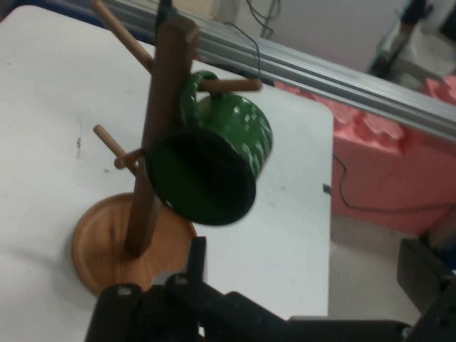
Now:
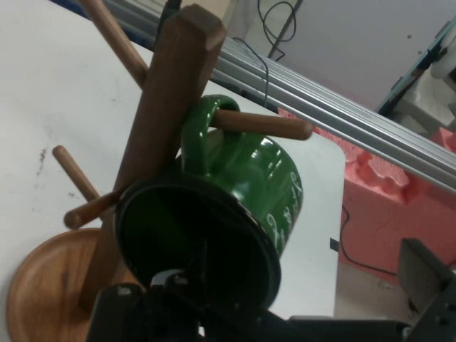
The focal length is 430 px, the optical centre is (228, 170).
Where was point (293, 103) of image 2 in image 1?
[285, 74]
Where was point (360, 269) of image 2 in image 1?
[370, 221]
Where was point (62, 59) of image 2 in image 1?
[80, 63]
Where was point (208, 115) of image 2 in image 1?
[195, 84]
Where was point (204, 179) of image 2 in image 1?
[200, 126]
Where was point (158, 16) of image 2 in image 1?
[154, 12]
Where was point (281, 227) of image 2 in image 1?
[254, 153]
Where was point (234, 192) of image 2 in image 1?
[221, 133]
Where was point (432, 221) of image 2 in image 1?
[430, 167]
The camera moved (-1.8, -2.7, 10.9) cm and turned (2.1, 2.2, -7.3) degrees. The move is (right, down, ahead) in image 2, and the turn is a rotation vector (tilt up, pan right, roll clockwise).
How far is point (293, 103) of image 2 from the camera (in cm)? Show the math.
In image 1: (285, 74)
Lens distortion: small
Without the rotation = (285, 74) rotated by (-2.1, -2.2, 7.3) degrees = (279, 98)
Disparity in x = 279 - 293 = -14 px
Pixels from centre = 279 - 228 = 51 px
Depth = (focal length * move right - pixels from centre * move ahead) / disparity = (430 * (-1.8) - 51 * 10.9) / (-14) = (-774 - 555.9) / (-14) = -1329.9 / (-14) = 95.0 cm
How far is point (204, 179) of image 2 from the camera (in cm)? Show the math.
In image 1: (200, 126)
Lens distortion: small
Without the rotation = (200, 126) rotated by (-2.1, -2.2, 7.3) degrees = (188, 137)
Disparity in y = 137 - 179 = -42 px
Pixels from centre = 137 - 170 = -33 px
Depth = (focal length * move down - pixels from centre * move ahead) / disparity = (430 * (-2.7) - (-33) * 10.9) / (-42) = (-1161 - (-359.7)) / (-42) = -801.3 / (-42) = 19.1 cm
